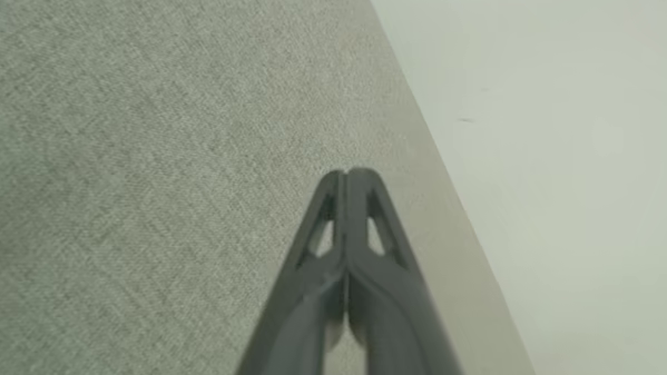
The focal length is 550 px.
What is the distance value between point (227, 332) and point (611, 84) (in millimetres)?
580

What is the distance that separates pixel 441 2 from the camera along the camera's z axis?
60.8 centimetres

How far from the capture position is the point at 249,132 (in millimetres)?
252

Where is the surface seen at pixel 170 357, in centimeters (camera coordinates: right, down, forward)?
(-5.4, 5.7, 18.1)

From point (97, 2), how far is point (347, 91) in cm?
21.1

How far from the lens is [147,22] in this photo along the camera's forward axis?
0.688ft

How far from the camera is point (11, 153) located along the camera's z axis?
0.491 ft

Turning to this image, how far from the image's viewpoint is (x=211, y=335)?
19.8 cm

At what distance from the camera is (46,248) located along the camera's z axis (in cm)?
15.3

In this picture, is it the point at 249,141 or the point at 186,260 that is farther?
the point at 249,141

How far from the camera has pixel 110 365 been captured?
162 millimetres

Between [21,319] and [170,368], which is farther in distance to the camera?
[170,368]

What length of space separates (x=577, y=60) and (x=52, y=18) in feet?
1.921

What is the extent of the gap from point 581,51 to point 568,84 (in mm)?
41

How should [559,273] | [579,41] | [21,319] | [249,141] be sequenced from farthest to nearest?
[559,273] → [579,41] → [249,141] → [21,319]

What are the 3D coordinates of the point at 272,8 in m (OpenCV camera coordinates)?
(-0.036, -0.105, 0.310)

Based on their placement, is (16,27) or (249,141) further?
(249,141)

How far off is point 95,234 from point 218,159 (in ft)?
0.227

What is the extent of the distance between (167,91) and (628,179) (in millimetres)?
644

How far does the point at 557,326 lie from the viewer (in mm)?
816

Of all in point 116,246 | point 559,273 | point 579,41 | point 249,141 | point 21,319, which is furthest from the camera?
point 559,273

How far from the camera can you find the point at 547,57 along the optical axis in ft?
2.027

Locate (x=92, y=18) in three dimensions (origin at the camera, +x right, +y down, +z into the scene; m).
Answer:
(-0.084, -0.059, 0.186)
